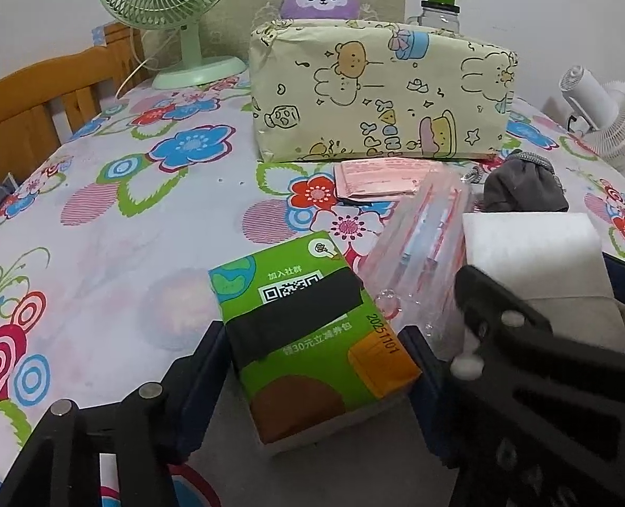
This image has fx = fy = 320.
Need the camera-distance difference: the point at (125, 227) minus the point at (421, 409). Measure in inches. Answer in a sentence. The point at (125, 227) is farther from the camera than the point at (421, 409) by 4.0 inches.
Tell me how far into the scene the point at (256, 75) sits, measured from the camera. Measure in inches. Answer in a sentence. Along the camera's viewing axis, the point at (256, 75) is 7.1 inches out.
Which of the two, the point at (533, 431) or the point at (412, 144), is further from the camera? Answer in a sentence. Between the point at (412, 144) and the point at (533, 431), the one that lies farther from the camera is the point at (412, 144).
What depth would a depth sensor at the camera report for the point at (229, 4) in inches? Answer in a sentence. Judging by eye, the point at (229, 4) is 19.3 inches from the camera.
